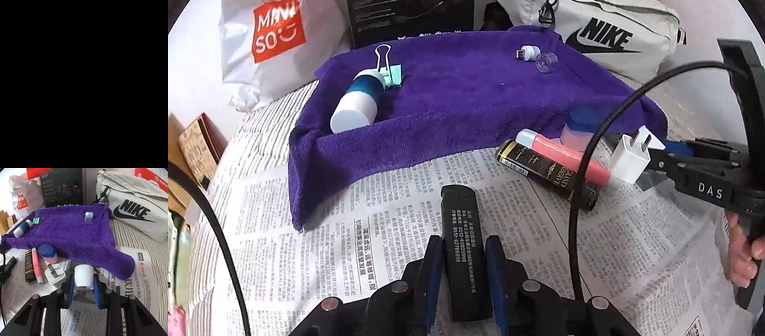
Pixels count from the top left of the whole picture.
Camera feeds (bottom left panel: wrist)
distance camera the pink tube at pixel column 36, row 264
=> 12.6 centimeters
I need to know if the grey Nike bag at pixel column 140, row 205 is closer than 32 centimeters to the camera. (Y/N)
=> Y
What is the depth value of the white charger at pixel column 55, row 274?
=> 10.0 centimeters
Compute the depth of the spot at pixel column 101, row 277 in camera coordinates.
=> 12.3 centimeters
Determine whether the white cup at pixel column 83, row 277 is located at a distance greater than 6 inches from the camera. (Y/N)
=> N
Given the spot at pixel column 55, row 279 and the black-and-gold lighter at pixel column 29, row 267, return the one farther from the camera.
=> the black-and-gold lighter at pixel column 29, row 267
